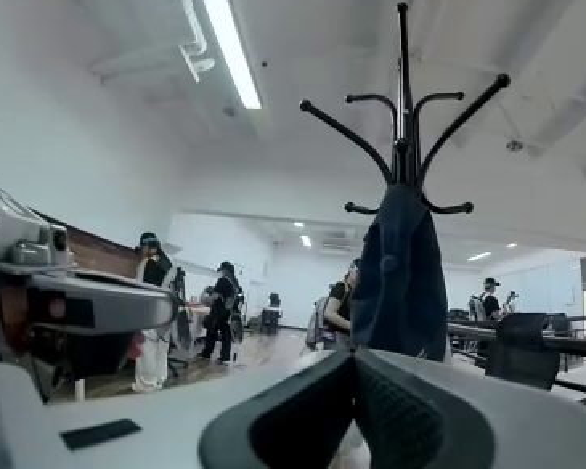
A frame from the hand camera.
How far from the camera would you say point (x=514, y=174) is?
about 255.7 cm
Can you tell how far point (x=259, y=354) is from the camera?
about 432.6 cm
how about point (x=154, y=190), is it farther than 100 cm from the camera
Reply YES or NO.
YES
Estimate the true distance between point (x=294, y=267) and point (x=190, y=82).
about 386.0 cm
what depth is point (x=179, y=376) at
about 270.0 cm
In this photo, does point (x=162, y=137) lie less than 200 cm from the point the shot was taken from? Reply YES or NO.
NO
